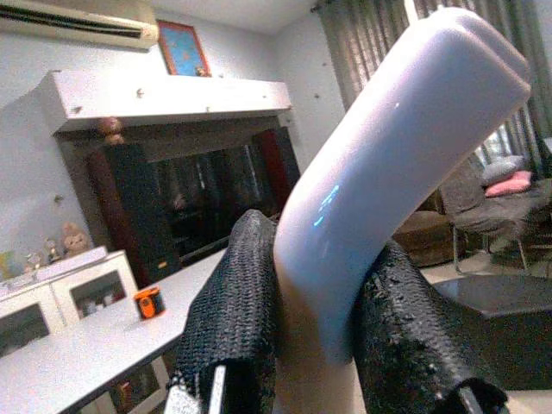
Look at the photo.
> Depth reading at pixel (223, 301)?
6 centimeters
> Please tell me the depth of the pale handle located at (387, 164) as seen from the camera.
7 centimeters
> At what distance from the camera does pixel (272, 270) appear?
7 centimeters
